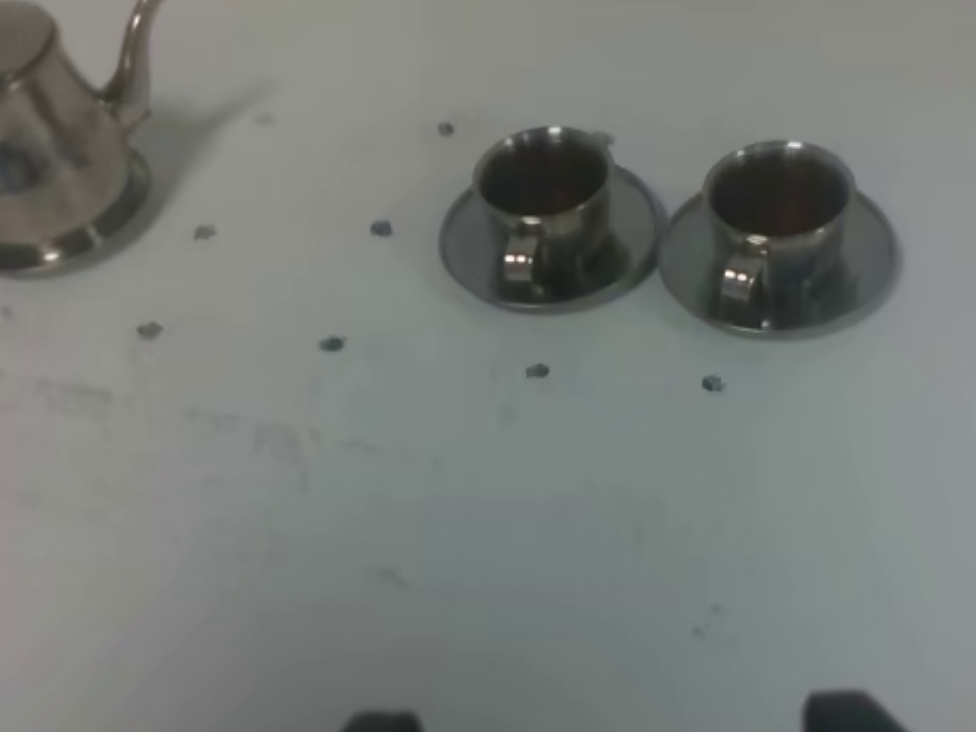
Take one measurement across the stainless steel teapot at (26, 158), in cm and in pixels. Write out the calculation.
Physical size ≈ 11.0 cm
Edge pixels: (26, 3), (26, 266)
Apparent size = 266 - 3 = 263 px
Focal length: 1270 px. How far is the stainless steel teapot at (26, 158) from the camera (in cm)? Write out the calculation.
Distance from the camera = focal length * physical size / apparent size = 1270 * 11.0 / 263 = 53.1 cm
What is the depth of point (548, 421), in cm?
48.1
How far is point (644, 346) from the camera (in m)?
0.501
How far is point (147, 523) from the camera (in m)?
0.470
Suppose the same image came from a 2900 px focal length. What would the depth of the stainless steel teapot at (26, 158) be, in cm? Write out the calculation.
Distance from the camera = focal length * physical size / apparent size = 2900 * 11.0 / 263 = 121.3 cm
